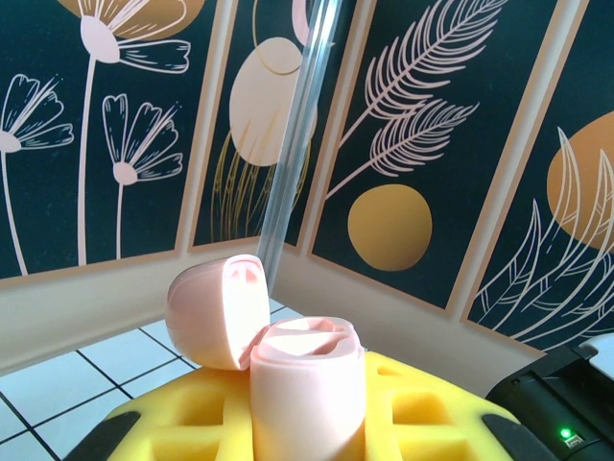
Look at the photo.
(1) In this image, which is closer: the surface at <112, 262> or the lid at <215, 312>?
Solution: the lid at <215, 312>
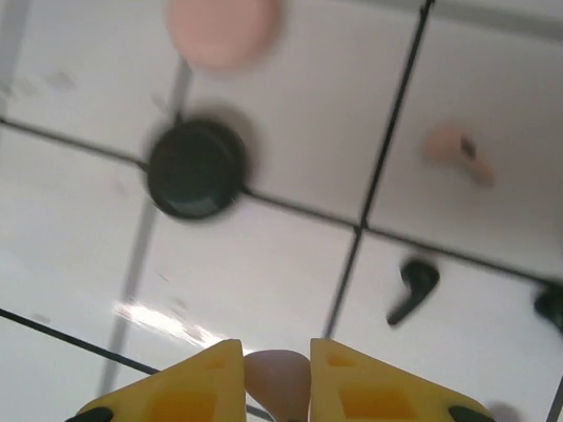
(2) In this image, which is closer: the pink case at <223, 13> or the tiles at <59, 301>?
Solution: the pink case
